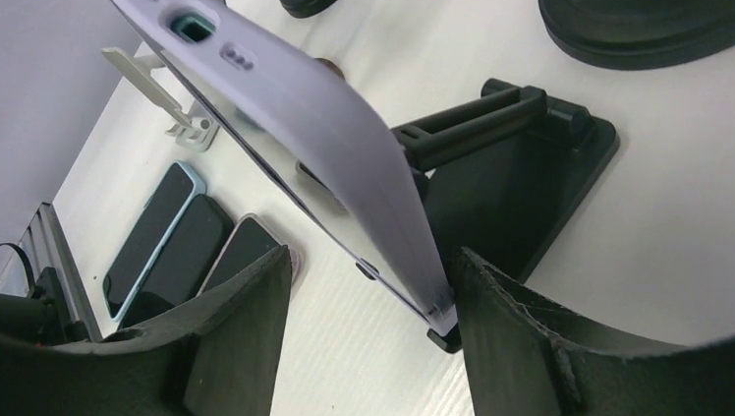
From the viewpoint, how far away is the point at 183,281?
0.334m

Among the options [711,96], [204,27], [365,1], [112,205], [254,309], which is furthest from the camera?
[112,205]

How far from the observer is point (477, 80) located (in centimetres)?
23.6

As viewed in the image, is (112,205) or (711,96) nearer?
(711,96)

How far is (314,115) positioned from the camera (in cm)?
6.6

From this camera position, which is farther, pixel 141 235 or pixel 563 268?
pixel 141 235

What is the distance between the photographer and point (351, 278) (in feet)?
0.794

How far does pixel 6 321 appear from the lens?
441 millimetres

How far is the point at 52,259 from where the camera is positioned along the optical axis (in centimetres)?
57.4

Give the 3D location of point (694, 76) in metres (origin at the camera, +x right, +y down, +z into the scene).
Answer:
(0.133, -0.053, 0.168)

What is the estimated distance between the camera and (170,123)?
1.591 ft

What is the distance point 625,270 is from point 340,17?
0.286 m

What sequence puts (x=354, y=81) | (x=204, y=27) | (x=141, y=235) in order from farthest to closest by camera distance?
(x=141, y=235) > (x=354, y=81) > (x=204, y=27)

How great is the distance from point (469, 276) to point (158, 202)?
0.368m

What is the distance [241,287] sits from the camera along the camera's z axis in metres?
0.103

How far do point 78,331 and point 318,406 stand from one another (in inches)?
13.69

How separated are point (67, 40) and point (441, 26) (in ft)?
2.155

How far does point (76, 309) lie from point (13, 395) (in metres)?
0.519

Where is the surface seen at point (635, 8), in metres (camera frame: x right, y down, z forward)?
(0.117, -0.087, 0.181)

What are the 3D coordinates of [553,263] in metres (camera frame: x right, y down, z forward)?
(0.079, 0.023, 0.177)

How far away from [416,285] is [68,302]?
51.8 cm

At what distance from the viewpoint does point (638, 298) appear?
154 millimetres
